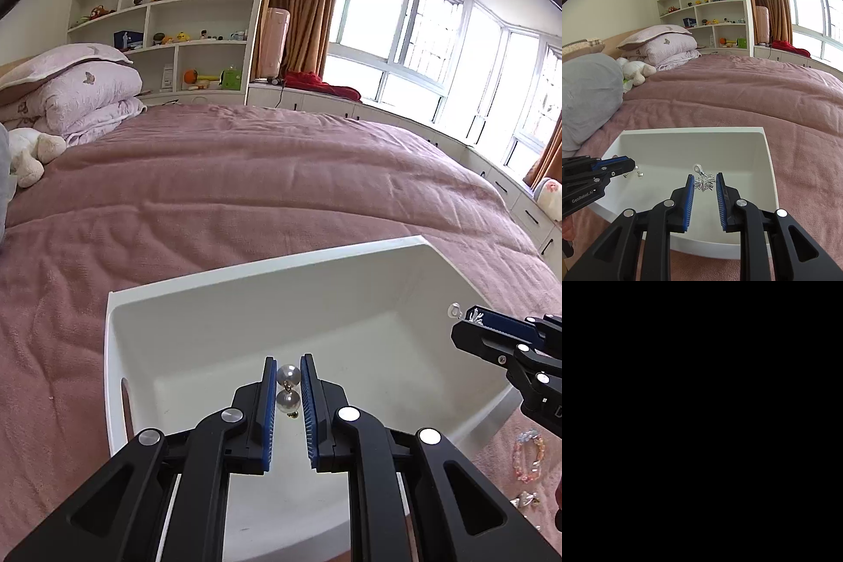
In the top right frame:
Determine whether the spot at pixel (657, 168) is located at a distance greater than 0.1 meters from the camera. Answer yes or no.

Yes.

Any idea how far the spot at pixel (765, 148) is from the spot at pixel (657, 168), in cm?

23.8 centimeters.

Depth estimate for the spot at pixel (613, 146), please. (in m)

0.236 meters.

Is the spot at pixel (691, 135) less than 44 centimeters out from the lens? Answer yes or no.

Yes.

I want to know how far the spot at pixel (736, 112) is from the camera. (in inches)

15.2 inches.

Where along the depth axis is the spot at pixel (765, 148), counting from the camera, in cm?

16.8 centimeters.

